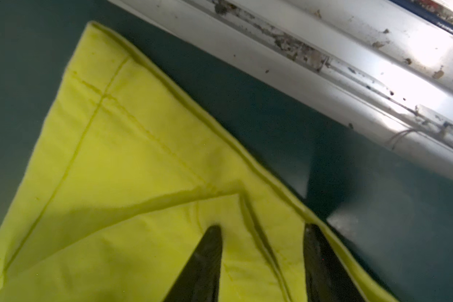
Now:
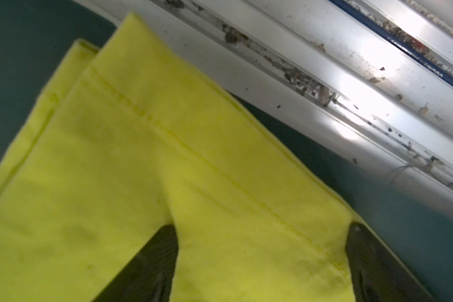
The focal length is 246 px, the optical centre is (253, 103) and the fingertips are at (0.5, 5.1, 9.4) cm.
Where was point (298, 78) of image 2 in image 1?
[288, 44]
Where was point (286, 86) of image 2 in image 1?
[276, 52]
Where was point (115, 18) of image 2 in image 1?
out of view
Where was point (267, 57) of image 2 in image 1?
[256, 24]
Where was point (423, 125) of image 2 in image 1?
[439, 91]
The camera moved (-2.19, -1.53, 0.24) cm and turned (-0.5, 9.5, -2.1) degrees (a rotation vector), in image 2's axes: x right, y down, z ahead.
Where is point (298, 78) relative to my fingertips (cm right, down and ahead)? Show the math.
Match in image 1: (288, 44)
Lens distortion: small
Corrected for the turn = (288, 44) rotated by (0.5, -9.5, 2.1) degrees = (249, 43)
Parallax in x = 249 - 298 = -49 px
Pixels from centre = 249 - 253 = -4 px
Depth = (focal length × move right - pixels from centre × move ahead) / parallax = (246 × (-2.19) - (-4) × 0.24) / (-49) = (-538.74 - (-0.96)) / (-49) = -537.78 / (-49) = 11.0 cm
Right of the camera = (x - centre x) × depth / focal length = (298 - 253) × 11.0 / 246 = 2.0 cm
Down from the camera = (y - centre y) × depth / focal length = (78 - 103) × 11.0 / 246 = -1.1 cm
Offset = (right, down, depth) - fingertips = (2.0, -1.1, 11.0) - (0.5, 5.1, 9.4) = (1.5, -6.2, 1.6) cm
Would the fingertips close on that exact spot? no
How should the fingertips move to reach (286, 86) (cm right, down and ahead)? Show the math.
Match in image 1: (276, 52)
Lens distortion: small
Corrected for the turn = (276, 52) rotated by (0.5, -9.5, 2.1) degrees = (237, 50)
Parallax in x = 237 - 286 = -49 px
Pixels from centre = 237 - 253 = -16 px
Depth = (focal length × move right - pixels from centre × move ahead) / parallax = (246 × (-2.19) - (-16) × 0.24) / (-49) = (-538.74 - (-3.84)) / (-49) = -534.9 / (-49) = 10.9 cm
Right of the camera = (x - centre x) × depth / focal length = (286 - 253) × 10.9 / 246 = 1.5 cm
Down from the camera = (y - centre y) × depth / focal length = (86 - 103) × 10.9 / 246 = -0.8 cm
Offset = (right, down, depth) - fingertips = (1.5, -0.8, 10.9) - (0.5, 5.1, 9.4) = (1.0, -5.9, 1.5) cm
Would the fingertips close on that exact spot? no
